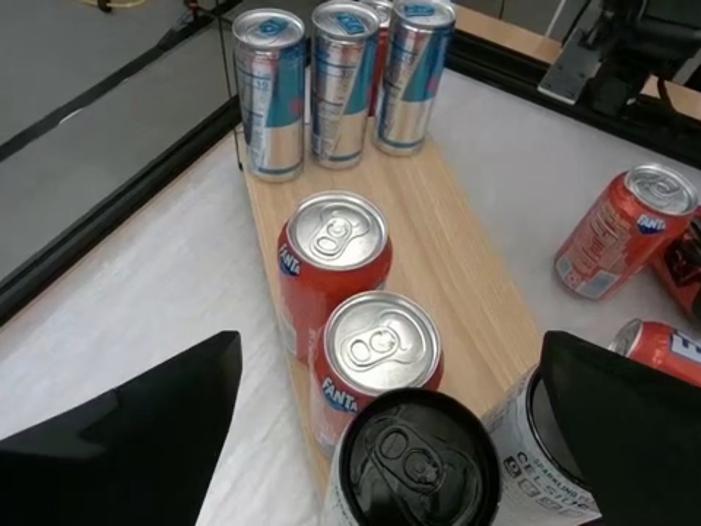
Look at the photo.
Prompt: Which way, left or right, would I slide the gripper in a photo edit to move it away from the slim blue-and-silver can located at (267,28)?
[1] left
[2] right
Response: 2

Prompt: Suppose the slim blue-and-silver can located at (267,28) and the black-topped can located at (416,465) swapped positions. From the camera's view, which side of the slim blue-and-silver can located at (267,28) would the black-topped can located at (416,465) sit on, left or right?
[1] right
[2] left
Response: 2

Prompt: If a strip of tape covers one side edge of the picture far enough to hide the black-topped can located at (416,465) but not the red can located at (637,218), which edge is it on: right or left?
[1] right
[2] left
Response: 2

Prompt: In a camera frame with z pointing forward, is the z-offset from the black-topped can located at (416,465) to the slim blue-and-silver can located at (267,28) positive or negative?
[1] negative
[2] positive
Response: 2

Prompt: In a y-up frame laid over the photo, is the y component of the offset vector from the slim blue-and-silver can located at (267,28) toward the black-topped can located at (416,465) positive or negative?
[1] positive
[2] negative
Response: 2

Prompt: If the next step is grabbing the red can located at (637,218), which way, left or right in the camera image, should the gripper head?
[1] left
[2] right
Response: 2

